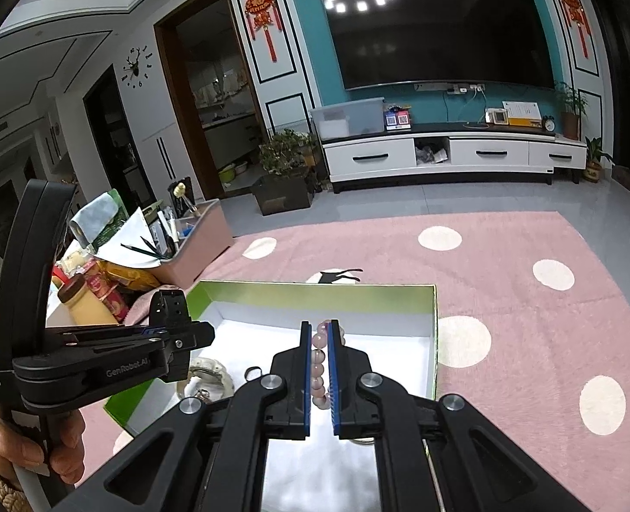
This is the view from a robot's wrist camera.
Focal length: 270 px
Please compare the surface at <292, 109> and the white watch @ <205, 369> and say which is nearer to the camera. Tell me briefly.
The white watch @ <205, 369> is nearer.
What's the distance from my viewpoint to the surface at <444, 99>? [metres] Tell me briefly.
Looks like 1.53 m.
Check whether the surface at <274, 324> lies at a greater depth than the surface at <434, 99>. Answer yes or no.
No
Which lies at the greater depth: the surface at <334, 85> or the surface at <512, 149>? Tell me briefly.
The surface at <334, 85> is farther.
